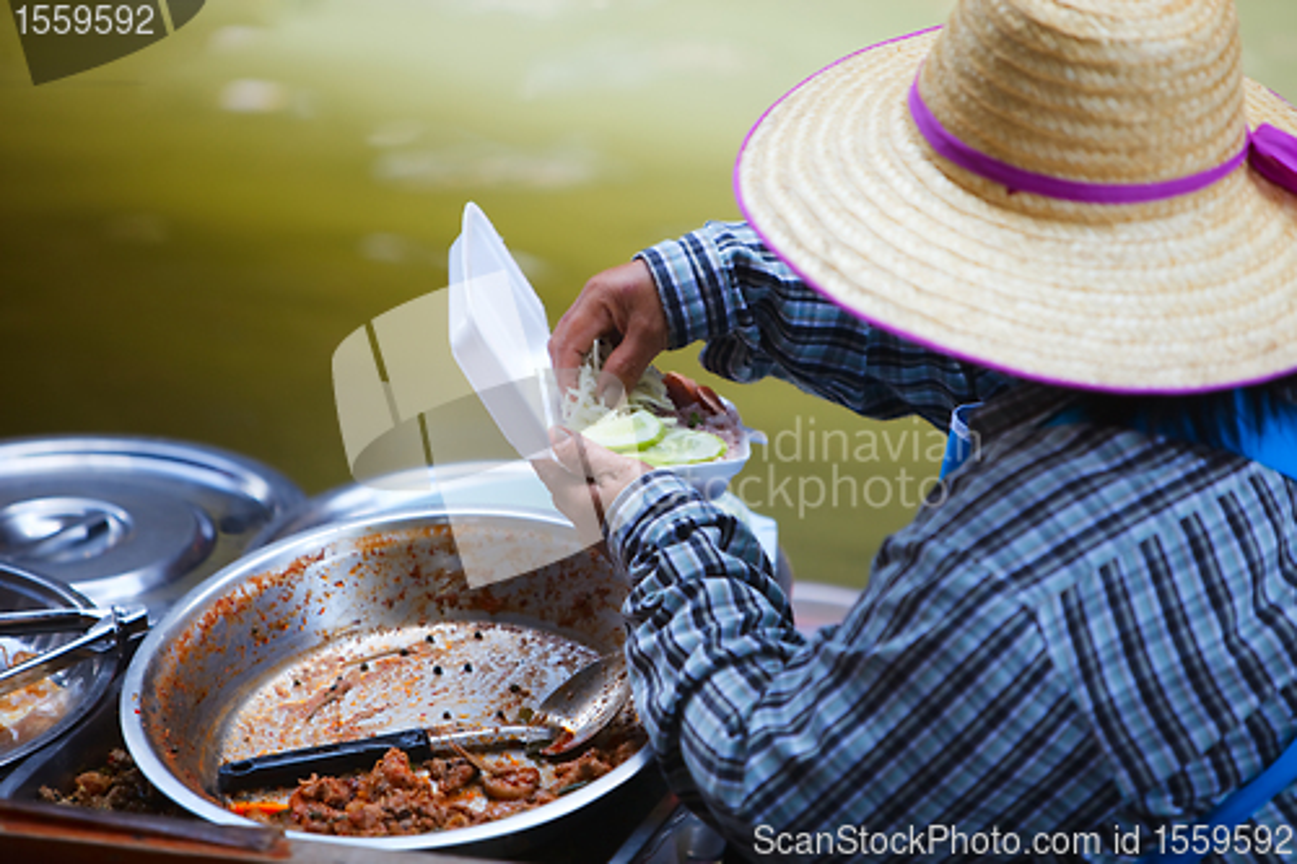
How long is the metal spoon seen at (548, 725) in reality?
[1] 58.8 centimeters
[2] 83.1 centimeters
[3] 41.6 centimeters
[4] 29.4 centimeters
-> [4] 29.4 centimeters
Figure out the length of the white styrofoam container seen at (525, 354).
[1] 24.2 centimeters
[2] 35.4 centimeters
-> [1] 24.2 centimeters
